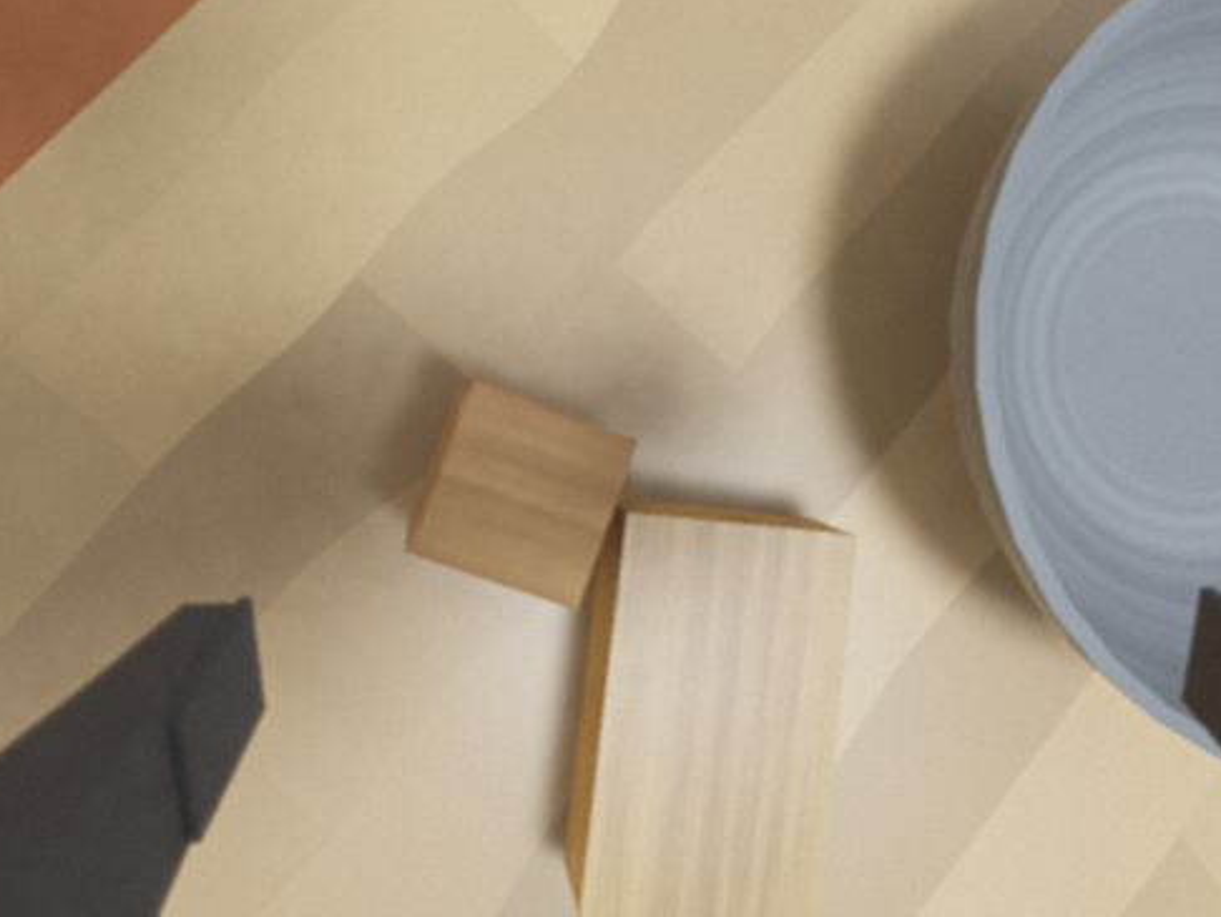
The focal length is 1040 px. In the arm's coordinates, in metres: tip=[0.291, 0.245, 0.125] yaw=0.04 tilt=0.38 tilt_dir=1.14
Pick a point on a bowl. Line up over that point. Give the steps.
Bowl: pixel (1202, 310)
Spot straight below the gripper: (579, 510)
Gap right in the picture ≈ 0.128 m
Gap up in the picture ≈ 0.036 m
Picture right, in the arm's axes = (cos(yaw), sin(yaw)) = (cos(0.04), sin(0.04)) = (0.999, 0.040)
Picture up, in the arm's axes = (-sin(yaw), cos(yaw)) = (-0.040, 0.999)
Move = gap right · picture right + gap up · picture up = 0.128 · (0.999, 0.040) + 0.036 · (-0.040, 0.999) = (0.126, 0.041) m
Goal = tip + move = (0.291, 0.245) + (0.126, 0.041) = (0.417, 0.286) m
Distance to move = √(0.126² + 0.041²) = 0.133 m
Lined up to begin with (within 0.02 m)? 0.133 ≥ 0.02, so no
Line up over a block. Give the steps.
Block: pixel (518, 493)
Spot straight below the gripper: (579, 510)
Gap right in the picture ≈ -0.014 m
Gap up in the picture ≈ 0.007 m
Picture right, in the arm's axes = (cos(yaw), sin(yaw)) = (cos(0.04), sin(0.04)) = (0.999, 0.040)
Picture up, in the arm's axes = (-sin(yaw), cos(yaw)) = (-0.040, 0.999)
Move = gap right · picture right + gap up · picture up = -0.014 · (0.999, 0.040) + 0.007 · (-0.040, 0.999) = (-0.014, 0.006) m
Goal = tip + move = (0.291, 0.245) + (-0.014, 0.006) = (0.277, 0.251) m
Distance to move = √((-0.014)² + 0.006²) = 0.015 m
Lined up to begin with (within 0.02 m)? 0.015 < 0.02, so yes
